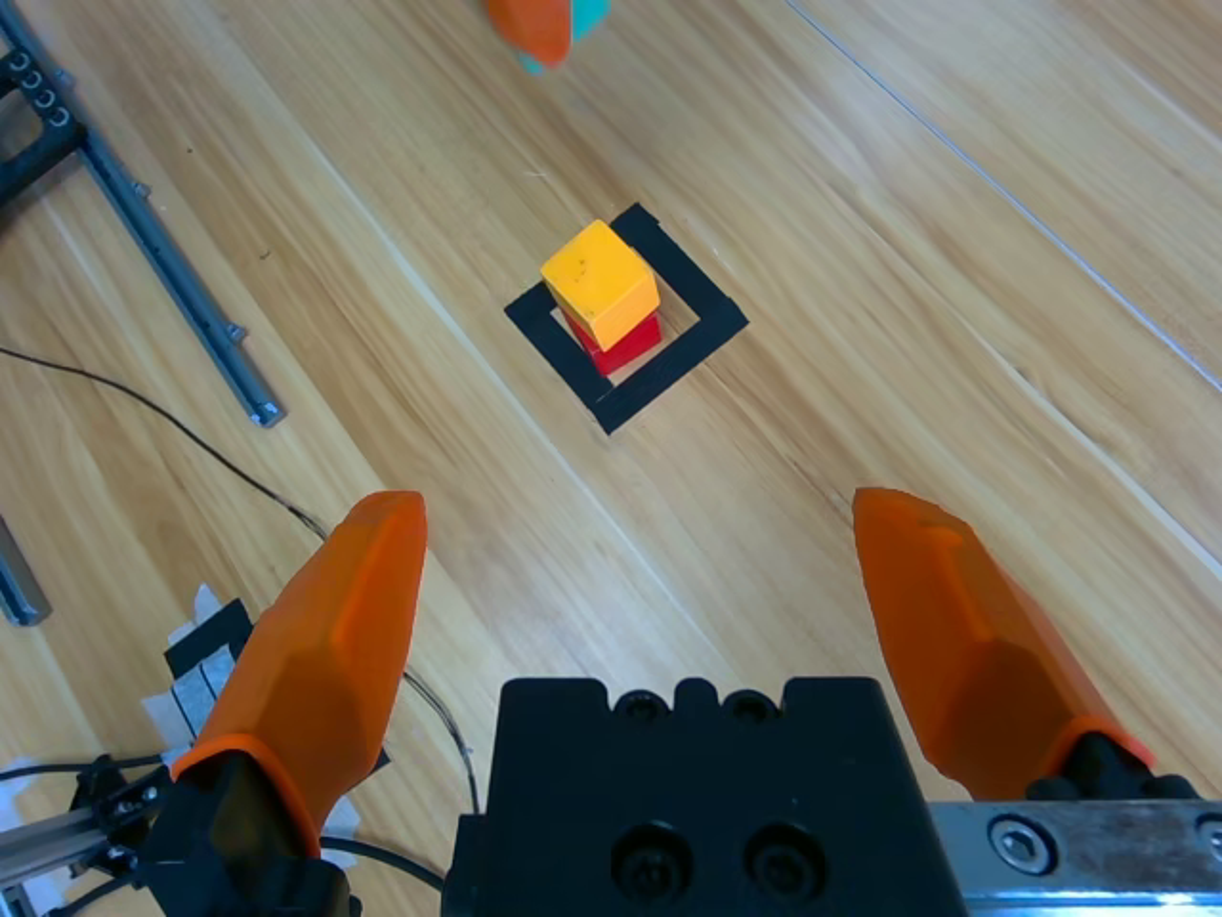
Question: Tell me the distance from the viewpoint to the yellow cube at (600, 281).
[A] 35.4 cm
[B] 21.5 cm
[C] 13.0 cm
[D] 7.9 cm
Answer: A

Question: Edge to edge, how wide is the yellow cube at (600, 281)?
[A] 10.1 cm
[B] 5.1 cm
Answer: B

